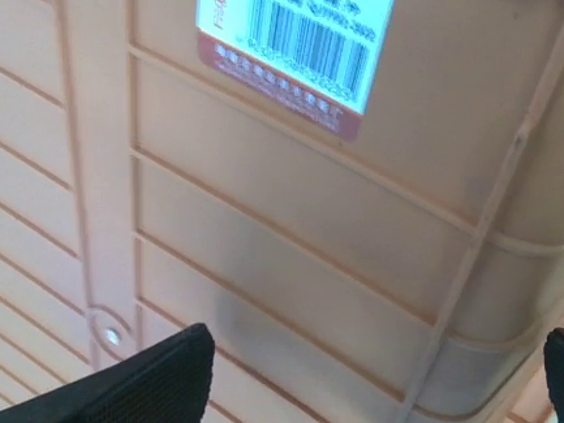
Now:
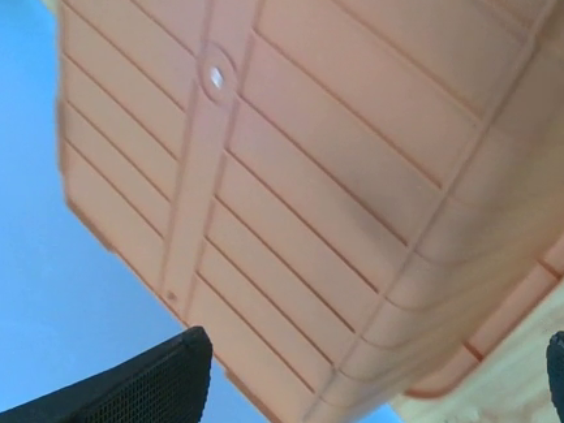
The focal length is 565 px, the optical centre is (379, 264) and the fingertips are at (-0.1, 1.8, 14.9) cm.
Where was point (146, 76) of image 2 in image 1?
[42, 329]
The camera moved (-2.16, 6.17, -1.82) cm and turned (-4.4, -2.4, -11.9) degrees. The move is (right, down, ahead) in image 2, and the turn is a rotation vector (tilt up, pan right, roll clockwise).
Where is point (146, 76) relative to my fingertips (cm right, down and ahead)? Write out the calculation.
Match in image 1: (42, 329)
Lens distortion: small
With the camera's turn undone = (42, 329) rotated by (4.4, 2.4, 11.9) degrees = (72, 218)
Disparity in y = 218 - 76 = 142 px
Pixels from centre = 218 - 264 = -46 px
Depth = (focal length * move down - pixels from centre * move ahead) / disparity = (565 * 6.17 - (-46) * (-1.82)) / 142 = (3486.05 - 83.72) / 142 = 3402.33 / 142 = 24.0 cm
Right of the camera ≈ -10.0 cm
Down from the camera ≈ -8.1 cm
Offset = (right, down, depth) - fingertips = (-10.0, -8.1, 24.0) - (-0.1, 1.8, 14.9) = (-9.9, -9.9, 9.1) cm
If I closed now, would that point be between the fingertips? no
